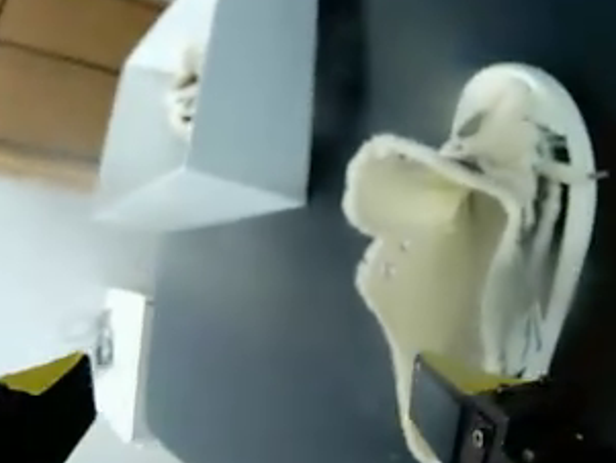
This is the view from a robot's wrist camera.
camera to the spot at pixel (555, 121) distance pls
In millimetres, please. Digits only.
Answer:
217
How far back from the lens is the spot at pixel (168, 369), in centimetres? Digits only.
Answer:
64.9
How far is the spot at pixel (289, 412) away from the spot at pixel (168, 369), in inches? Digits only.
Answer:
12.3
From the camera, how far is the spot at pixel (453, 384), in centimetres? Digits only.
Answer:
9.5
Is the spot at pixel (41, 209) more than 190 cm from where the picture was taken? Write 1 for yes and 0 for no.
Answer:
0
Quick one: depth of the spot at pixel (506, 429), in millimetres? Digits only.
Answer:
71
